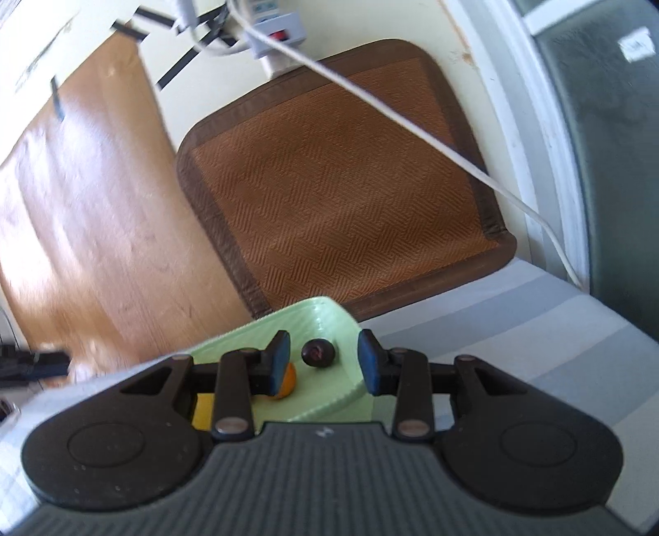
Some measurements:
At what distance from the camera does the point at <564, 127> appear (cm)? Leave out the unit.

22.8

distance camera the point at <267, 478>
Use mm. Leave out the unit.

42

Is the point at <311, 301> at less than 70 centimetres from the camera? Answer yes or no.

Yes.

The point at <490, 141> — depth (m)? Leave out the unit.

0.355

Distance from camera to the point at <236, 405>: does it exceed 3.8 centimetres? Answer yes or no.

Yes.

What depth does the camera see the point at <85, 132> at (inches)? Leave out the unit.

15.1

